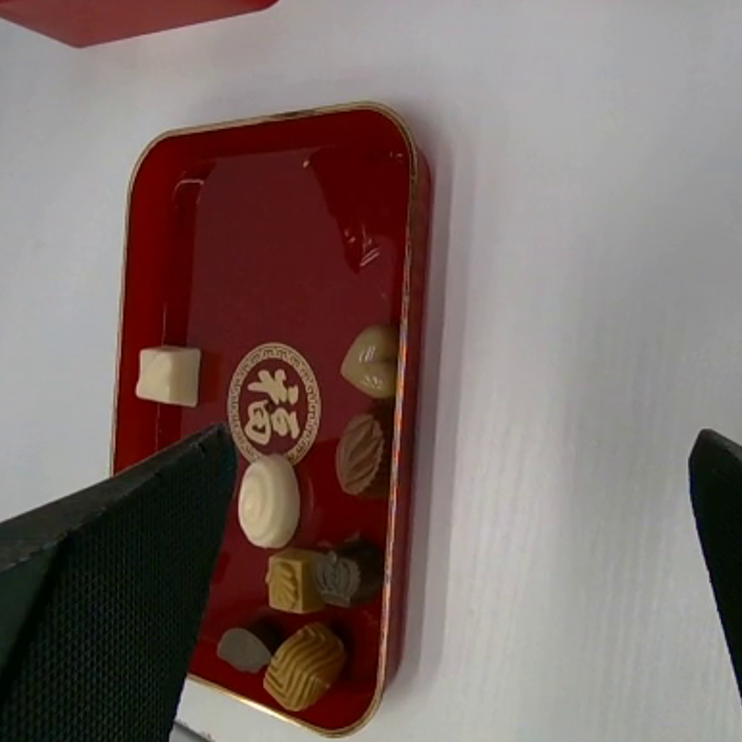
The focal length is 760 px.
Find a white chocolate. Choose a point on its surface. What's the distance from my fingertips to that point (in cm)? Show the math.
Where the fingertips would meet: pixel (460, 448), depth ≈ 14.9 cm
White chocolate: pixel (170, 368), depth ≈ 33.8 cm
Ahead = object depth - fingertip depth = 33.8 - 14.9 = 18.9 cm
Right of the fingertips ≈ -13.4 cm
Down from the fingertips ≈ -1.3 cm
Straight-line distance = sqrt(ahead^2 + right^2 + down^2) = sqrt(18.9^2 + (-13.4)^2 + (-1.3)^2) = 23.2 cm
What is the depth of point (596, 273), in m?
0.254
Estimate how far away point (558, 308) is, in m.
0.260
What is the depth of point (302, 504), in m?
0.313
